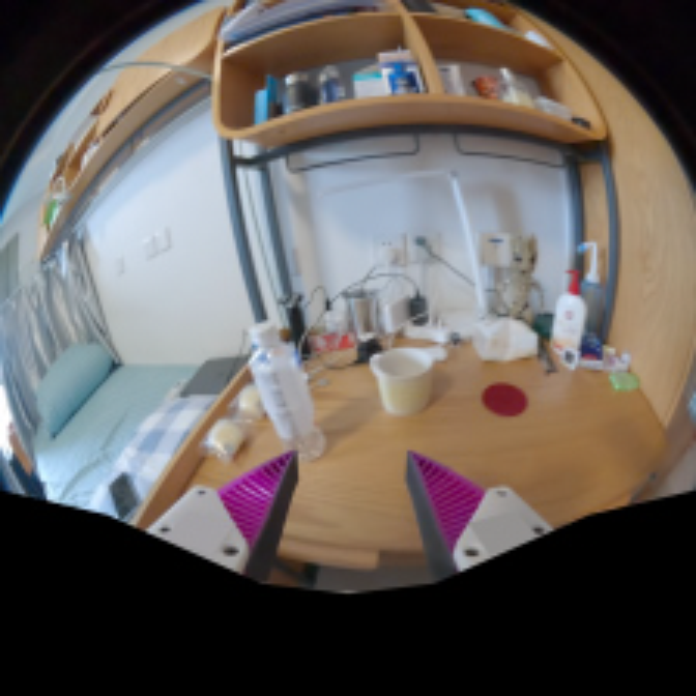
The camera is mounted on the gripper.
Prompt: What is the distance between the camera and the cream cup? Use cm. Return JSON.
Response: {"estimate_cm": 43.2}

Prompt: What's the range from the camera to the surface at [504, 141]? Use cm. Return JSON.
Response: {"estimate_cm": 43.0}

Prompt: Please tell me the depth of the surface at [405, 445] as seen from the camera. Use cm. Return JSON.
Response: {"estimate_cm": 40.4}

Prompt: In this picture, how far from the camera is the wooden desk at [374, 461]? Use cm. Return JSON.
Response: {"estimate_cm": 38.7}

